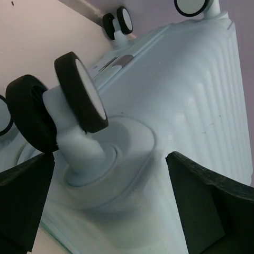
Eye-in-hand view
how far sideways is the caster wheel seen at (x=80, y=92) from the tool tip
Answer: left by 1.4 centimeters
